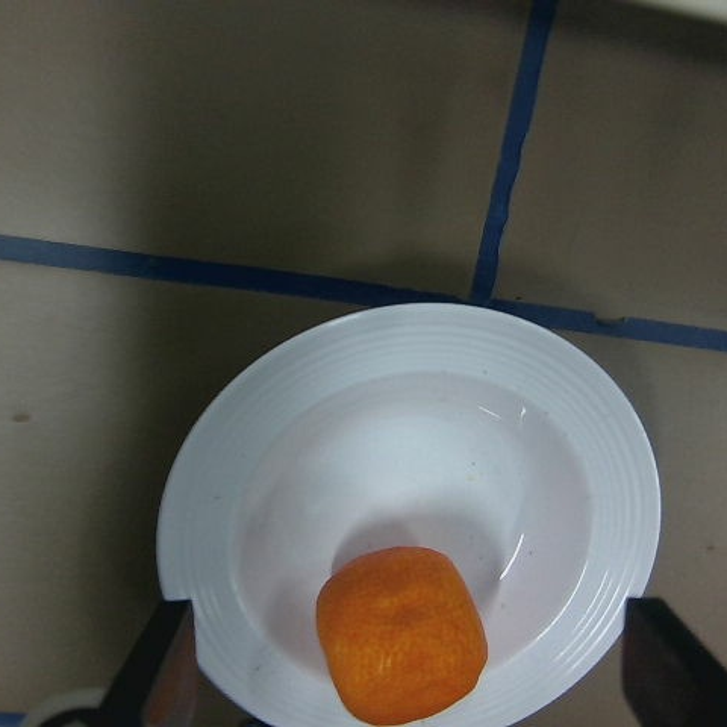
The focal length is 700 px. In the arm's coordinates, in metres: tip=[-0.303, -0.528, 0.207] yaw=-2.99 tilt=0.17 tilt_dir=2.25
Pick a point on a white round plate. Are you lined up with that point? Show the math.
White round plate: at (446, 427)
Where the gripper would land: (343, 402)
Error right in the image: about 0.051 m
Error up in the image: about -0.019 m
Image right, in the arm's axes = (cos(yaw), sin(yaw)) = (cos(-2.99), sin(-2.99)) = (-0.989, -0.151)
Image up, in the arm's axes = (-sin(yaw), cos(yaw)) = (0.151, -0.989)
Move = error right * image right + error up * image up = 0.051 * (-0.989, -0.151) + (-0.019) * (0.151, -0.989) = (-0.053, 0.011) m
New position = tip + move = (-0.303, -0.528) + (-0.053, 0.011) = (-0.356, -0.517) m
Length of the move = sqrt((-0.053)^2 + 0.011^2) = 0.054 m
Lined up (within 0.02 m)? 0.054 >= 0.02, so no
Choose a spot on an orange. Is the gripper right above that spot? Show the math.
Orange: at (399, 621)
Where the gripper would land: (343, 402)
Error right in the image: about 0.019 m
Error up in the image: about -0.084 m
Image right, in the arm's axes = (cos(yaw), sin(yaw)) = (cos(-2.99), sin(-2.99)) = (-0.989, -0.151)
Image up, in the arm's axes = (-sin(yaw), cos(yaw)) = (0.151, -0.989)
Move = error right * image right + error up * image up = 0.019 * (-0.989, -0.151) + (-0.084) * (0.151, -0.989) = (-0.031, 0.080) m
New position = tip + move = (-0.303, -0.528) + (-0.031, 0.080) = (-0.334, -0.448) m
Length of the move = sqrt((-0.031)^2 + 0.080^2) = 0.086 m
Lined up (within 0.02 m)? 0.086 >= 0.02, so no
